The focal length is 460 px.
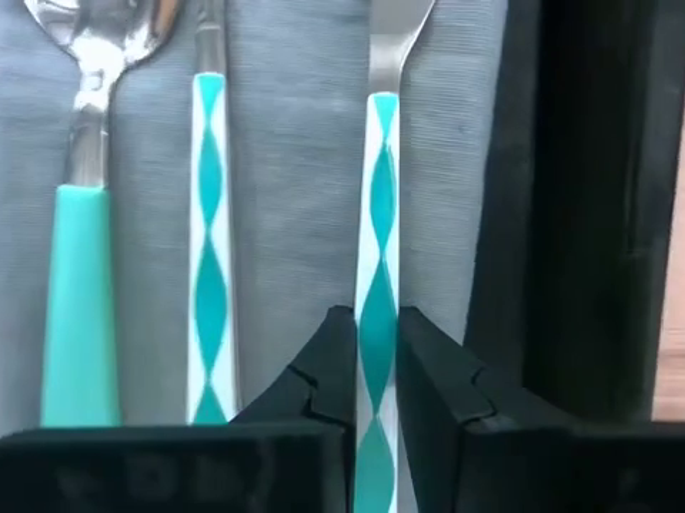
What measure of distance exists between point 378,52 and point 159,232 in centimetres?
7.7

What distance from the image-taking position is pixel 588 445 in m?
0.035

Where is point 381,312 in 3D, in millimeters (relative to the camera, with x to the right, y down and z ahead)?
(10, 15, 122)

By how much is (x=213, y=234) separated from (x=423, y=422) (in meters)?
0.078

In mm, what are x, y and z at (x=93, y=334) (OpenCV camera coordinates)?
(-65, 20, 121)

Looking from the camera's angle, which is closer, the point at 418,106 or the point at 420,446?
the point at 420,446

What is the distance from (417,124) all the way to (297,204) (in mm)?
39

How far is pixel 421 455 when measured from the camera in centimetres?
7.5

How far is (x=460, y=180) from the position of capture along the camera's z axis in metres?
0.127

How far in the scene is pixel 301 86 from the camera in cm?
12.7

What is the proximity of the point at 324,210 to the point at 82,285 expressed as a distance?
2.63 inches

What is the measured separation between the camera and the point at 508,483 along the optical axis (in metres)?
0.044

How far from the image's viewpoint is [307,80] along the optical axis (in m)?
0.127

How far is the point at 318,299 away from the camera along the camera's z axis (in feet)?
0.424

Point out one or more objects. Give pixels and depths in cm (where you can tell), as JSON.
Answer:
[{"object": "napkin", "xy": [286, 170], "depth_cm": 12.9}, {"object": "teal-and-white handle", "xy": [376, 386]}, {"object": "teal spoon", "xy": [83, 271], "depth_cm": 12.1}]

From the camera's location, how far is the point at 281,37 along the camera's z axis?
12.4cm

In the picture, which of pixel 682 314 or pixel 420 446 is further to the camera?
pixel 682 314
